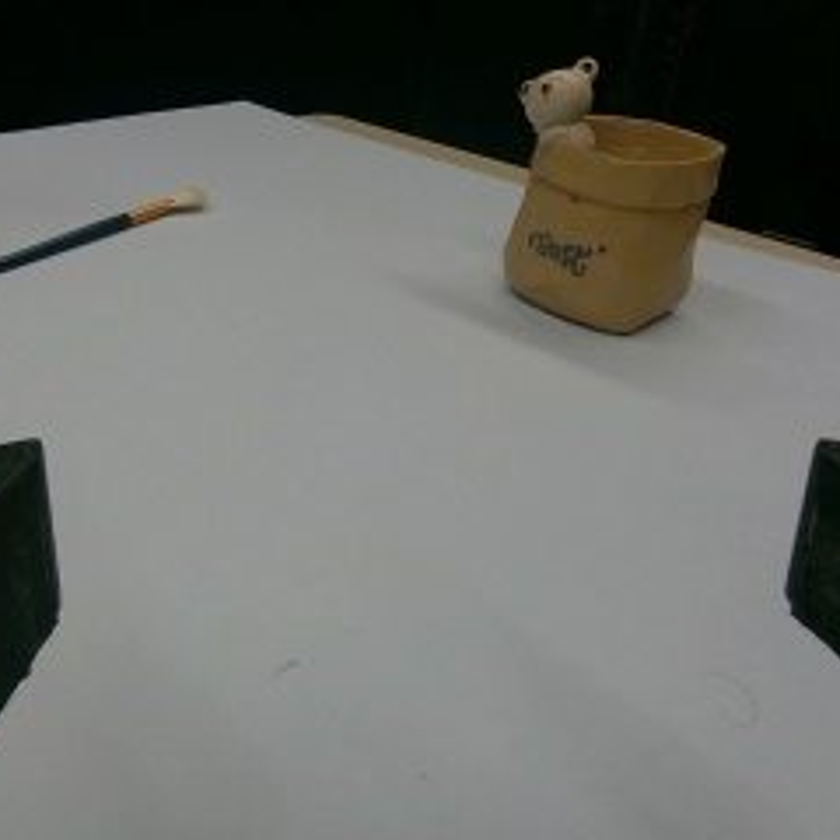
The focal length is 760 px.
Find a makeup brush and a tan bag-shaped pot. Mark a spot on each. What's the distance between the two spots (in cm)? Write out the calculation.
Makeup brush: pixel (190, 201), depth: about 45.2 cm
Tan bag-shaped pot: pixel (600, 243), depth: about 31.8 cm
Difference in the image plane: about 20.8 cm
Depth difference = 45.2 - 31.8 = 13.4 cm
Straight-line distance = sqrt(difference in the image plane^2 + depth difference^2) = sqrt(20.8^2 + 13.4^2) = 24.7 cm
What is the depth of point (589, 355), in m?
0.322
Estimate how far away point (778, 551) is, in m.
0.225
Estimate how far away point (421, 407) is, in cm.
28.5
